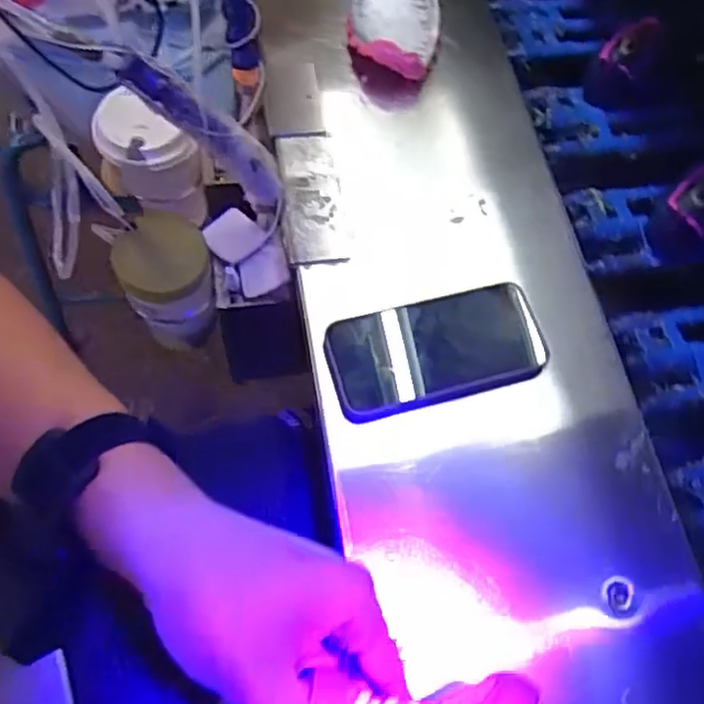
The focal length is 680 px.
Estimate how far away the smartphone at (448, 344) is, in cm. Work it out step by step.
Edges: (332, 376), (535, 324)
True span across the view ≈ 15.9 cm
Apparent span = √((535 − 332)² + (376 − 324)²) = 210 px
Depth = focal length × true span / apparent span = 680 × 15.9 / 210 = 51.5 cm
